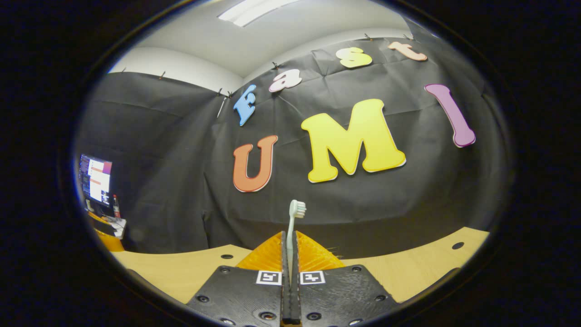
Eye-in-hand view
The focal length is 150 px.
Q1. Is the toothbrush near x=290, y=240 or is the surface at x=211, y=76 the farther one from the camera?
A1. The surface at x=211, y=76.

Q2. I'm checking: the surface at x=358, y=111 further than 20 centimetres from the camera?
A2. Yes.

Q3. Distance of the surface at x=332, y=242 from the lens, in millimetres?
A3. 450 millimetres.

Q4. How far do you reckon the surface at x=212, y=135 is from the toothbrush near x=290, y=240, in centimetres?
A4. 118 centimetres.

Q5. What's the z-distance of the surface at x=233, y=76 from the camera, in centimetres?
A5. 154 centimetres.

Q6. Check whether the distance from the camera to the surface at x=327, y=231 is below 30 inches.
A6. Yes.

